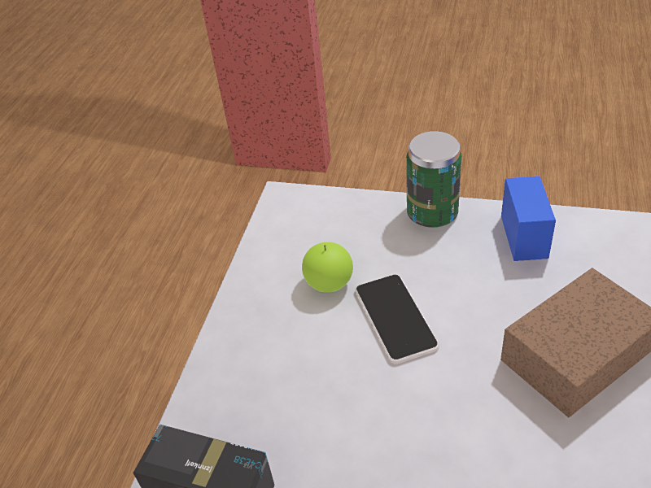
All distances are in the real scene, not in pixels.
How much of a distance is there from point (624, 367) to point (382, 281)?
12.91 inches

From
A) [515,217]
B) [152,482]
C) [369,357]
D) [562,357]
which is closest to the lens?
[152,482]

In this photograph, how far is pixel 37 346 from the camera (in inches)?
72.74

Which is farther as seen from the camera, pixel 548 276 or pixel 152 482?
pixel 548 276

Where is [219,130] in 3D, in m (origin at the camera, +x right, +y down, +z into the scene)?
(-0.367, -0.392, 2.480)

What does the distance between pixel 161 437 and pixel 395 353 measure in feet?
1.009

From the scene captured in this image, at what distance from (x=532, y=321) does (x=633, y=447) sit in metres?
0.176

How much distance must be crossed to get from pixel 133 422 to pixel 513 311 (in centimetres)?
103.9

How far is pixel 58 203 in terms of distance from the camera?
2.265 m

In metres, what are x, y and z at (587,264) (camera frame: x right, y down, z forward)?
(0.366, 0.029, 1.005)

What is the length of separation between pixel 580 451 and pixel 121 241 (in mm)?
1598

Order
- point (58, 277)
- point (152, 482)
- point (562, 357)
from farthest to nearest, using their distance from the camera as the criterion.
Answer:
point (58, 277) → point (562, 357) → point (152, 482)

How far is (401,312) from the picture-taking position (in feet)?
3.151

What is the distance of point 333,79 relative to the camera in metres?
2.656

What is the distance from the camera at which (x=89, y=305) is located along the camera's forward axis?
6.355 feet

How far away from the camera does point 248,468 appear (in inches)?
29.27

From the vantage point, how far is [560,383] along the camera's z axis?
816mm

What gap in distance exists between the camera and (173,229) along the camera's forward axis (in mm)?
2129

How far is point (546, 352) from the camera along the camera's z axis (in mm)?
828

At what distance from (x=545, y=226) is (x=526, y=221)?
0.028 metres

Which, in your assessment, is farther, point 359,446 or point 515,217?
point 515,217

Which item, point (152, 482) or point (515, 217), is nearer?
point (152, 482)

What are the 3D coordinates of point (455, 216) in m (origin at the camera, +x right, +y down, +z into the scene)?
(0.196, -0.041, 1.083)
